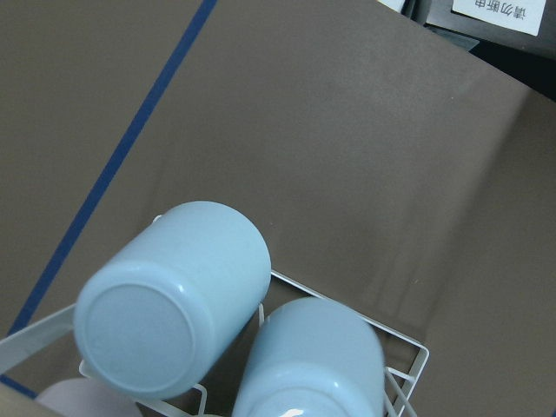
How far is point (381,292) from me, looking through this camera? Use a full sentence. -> Point (381,292) is at a depth of 0.313 m.
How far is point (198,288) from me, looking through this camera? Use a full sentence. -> Point (198,288) is at a depth of 0.153 m.
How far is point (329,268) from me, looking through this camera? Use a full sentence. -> Point (329,268) is at a depth of 0.312 m.
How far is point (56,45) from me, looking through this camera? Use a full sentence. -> Point (56,45) is at a depth of 0.312 m.
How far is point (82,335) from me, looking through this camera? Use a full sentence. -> Point (82,335) is at a depth of 0.151 m.
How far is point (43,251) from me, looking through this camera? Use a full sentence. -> Point (43,251) is at a depth of 0.310 m.
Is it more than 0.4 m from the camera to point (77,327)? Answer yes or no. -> No.
